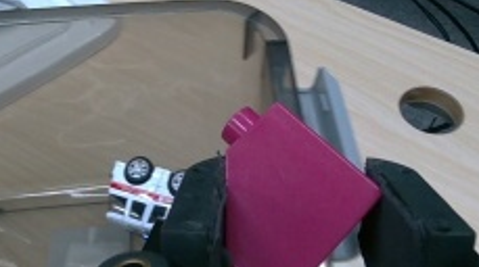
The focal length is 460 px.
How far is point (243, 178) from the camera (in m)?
0.091
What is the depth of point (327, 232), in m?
0.087
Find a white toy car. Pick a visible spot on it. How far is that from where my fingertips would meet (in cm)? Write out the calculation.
Where the fingertips would meet: pixel (294, 191), depth: about 11.2 cm
White toy car: pixel (143, 184), depth: about 25.8 cm
Forward = object depth - fingertip depth = 25.8 - 11.2 = 14.6 cm
Right of the fingertips: about -7.4 cm
Down from the fingertips: about 0.5 cm
Total distance = sqrt(forward^2 + right^2 + down^2) = sqrt(14.6^2 + (-7.4)^2 + 0.5^2) = 16.4 cm
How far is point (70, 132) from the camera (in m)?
0.274
